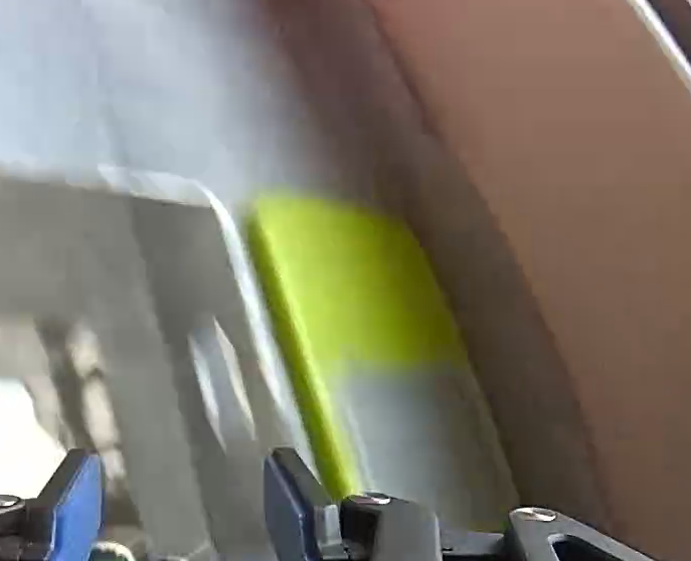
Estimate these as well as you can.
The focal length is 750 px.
Operator: How far does the camera sit from the brown panel located at (531, 73)? Report lengths in centimeters.
Robot: 71.6
Operator: Compute the depth of pixel (224, 94) in camera coordinates. Report lengths in centimeters.
Robot: 70.2
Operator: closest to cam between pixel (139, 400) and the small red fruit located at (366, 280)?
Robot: Not in view.
Operator: Find the distance between pixel (49, 276) and the camera. Report lengths in centimeters.
Robot: 48.5
